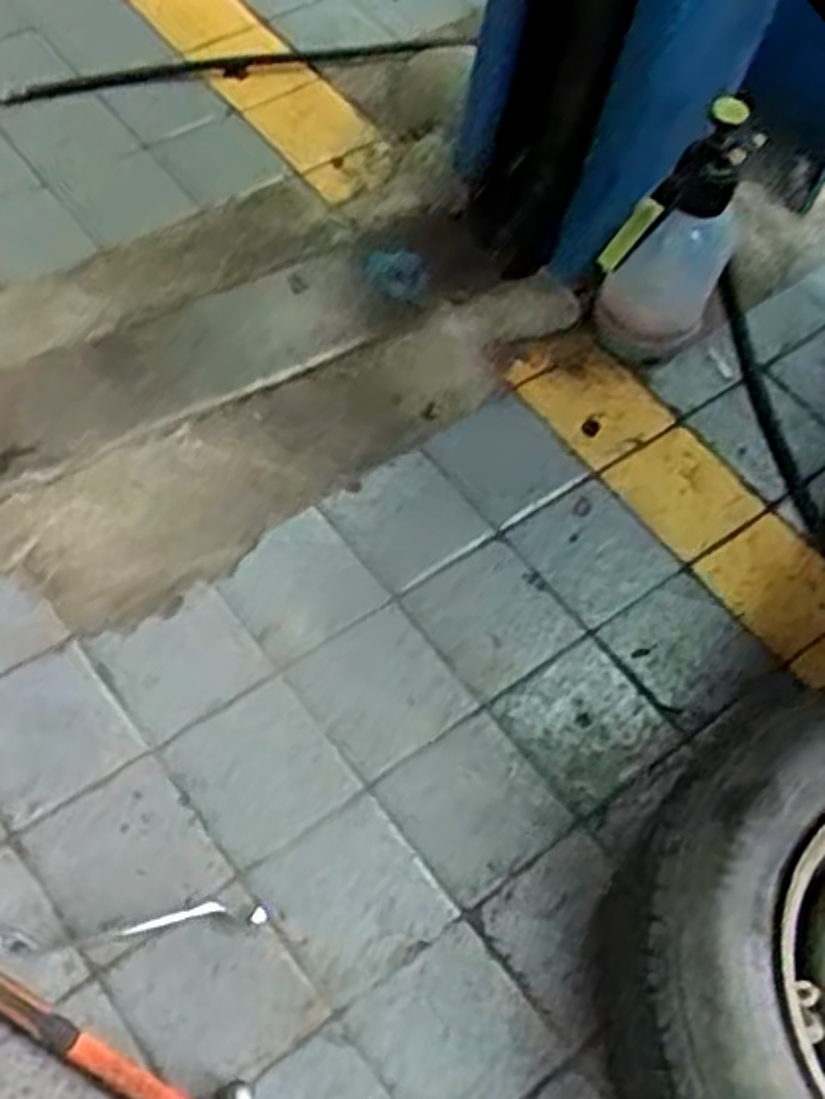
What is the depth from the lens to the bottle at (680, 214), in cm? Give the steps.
Edges: (734, 94), (623, 360)
True size parallel to the image plane ≈ 33.8 cm
Size in the image = √((734 - 623)² + (360 - 94)²) = 288 px
Focal length ≈ 1210 px
Distance = focal length × true size / size in the image = 1210 × 33.8 / 288 = 142.0 cm
